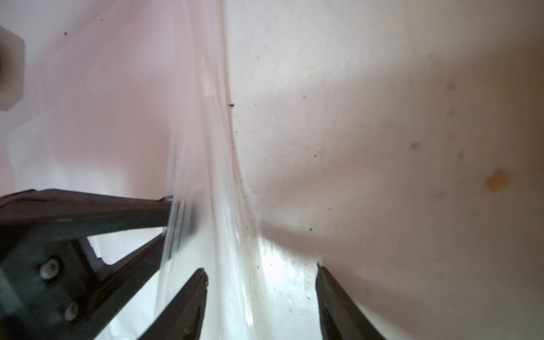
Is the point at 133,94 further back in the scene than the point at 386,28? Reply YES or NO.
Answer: YES
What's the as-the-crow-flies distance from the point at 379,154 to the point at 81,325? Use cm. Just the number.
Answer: 16.4
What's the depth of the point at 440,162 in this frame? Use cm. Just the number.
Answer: 7.4
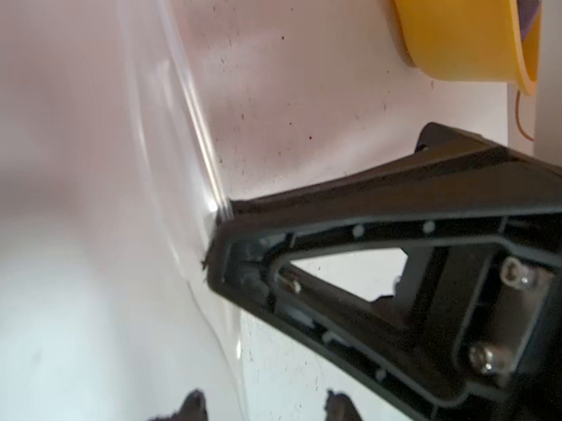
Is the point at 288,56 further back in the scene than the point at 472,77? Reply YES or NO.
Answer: NO
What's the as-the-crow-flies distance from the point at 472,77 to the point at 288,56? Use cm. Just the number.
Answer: 13.0
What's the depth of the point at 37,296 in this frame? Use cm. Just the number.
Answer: 12.4
